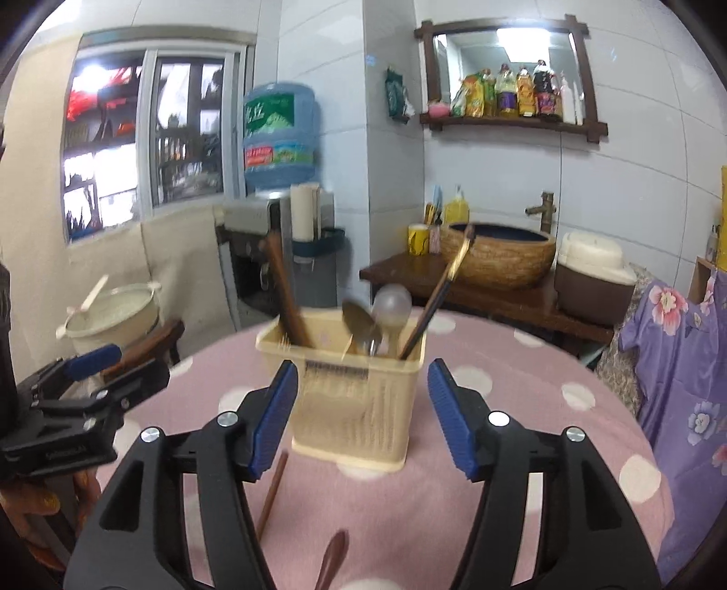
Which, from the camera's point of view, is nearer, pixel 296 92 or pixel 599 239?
pixel 599 239

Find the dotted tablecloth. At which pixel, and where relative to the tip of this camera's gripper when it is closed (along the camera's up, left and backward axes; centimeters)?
[534, 495], offset (-18.1, -18.4, -6.9)

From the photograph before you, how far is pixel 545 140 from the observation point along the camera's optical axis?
0.769m

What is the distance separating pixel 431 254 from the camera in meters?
1.082

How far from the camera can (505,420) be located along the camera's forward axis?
72 mm

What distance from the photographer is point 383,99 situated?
0.818 meters

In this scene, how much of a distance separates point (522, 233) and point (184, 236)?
1.232m

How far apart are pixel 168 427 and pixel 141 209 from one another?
2.715 feet

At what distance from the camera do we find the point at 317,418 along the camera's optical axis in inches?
9.90

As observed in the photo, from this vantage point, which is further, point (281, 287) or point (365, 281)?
point (365, 281)

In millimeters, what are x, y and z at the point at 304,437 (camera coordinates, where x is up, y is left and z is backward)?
(-159, 64, -276)

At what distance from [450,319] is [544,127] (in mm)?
825

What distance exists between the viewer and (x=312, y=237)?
831 mm

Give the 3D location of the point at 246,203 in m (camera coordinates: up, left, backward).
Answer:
(0.303, 0.387, -0.846)

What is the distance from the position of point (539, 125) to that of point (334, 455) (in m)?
1.120

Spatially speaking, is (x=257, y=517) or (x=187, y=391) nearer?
(x=257, y=517)

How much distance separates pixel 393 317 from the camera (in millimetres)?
262

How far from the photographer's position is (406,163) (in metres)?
1.018
